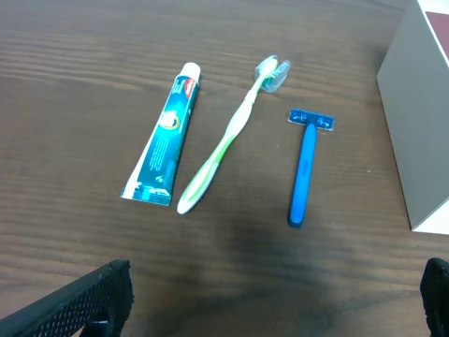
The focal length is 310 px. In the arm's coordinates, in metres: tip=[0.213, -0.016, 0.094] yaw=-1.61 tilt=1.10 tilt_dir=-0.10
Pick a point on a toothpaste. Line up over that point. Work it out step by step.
Toothpaste: pixel (150, 185)
Going straight down, the gripper lands at: (247, 332)
Offset right in the picture: about -0.077 m
Offset up in the picture: about 0.091 m
Picture right, in the arm's axes = (cos(yaw), sin(yaw)) = (cos(-1.61), sin(-1.61)) = (-0.039, -0.999)
Picture up, in the arm's axes = (-sin(yaw), cos(yaw)) = (0.999, -0.039)
Move = offset right * picture right + offset up * picture up = -0.077 * (-0.039, -0.999) + 0.091 * (0.999, -0.039) = (0.094, 0.073) m
Goal = tip + move = (0.213, -0.016) + (0.094, 0.073) = (0.307, 0.057) m
Distance to move = sqrt(0.094^2 + 0.073^2) = 0.119 m
Already lined up (within 0.02 m)? 0.119 >= 0.02, so no
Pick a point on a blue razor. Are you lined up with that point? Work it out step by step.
Blue razor: pixel (316, 121)
Going straight down, the gripper lands at: (247, 332)
Offset right in the picture: about 0.053 m
Offset up in the picture: about 0.173 m
Picture right, in the arm's axes = (cos(yaw), sin(yaw)) = (cos(-1.61), sin(-1.61)) = (-0.039, -0.999)
Picture up, in the arm's axes = (-sin(yaw), cos(yaw)) = (0.999, -0.039)
Move = offset right * picture right + offset up * picture up = 0.053 * (-0.039, -0.999) + 0.173 * (0.999, -0.039) = (0.171, -0.060) m
Goal = tip + move = (0.213, -0.016) + (0.171, -0.060) = (0.384, -0.076) m
Distance to move = sqrt(0.171^2 + (-0.060)^2) = 0.181 m
Lined up (within 0.02 m)? 0.181 >= 0.02, so no
